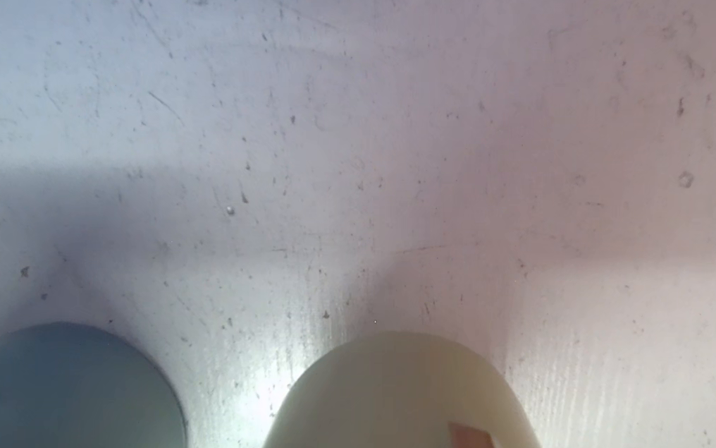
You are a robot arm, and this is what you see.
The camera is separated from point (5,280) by 17.9 centimeters.
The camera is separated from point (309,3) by 15.0 centimeters.
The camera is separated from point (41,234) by 17.4 centimeters.
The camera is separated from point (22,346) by 15.7 centimeters.
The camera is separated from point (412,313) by 16.2 centimeters.
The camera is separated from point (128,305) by 17.5 centimeters.
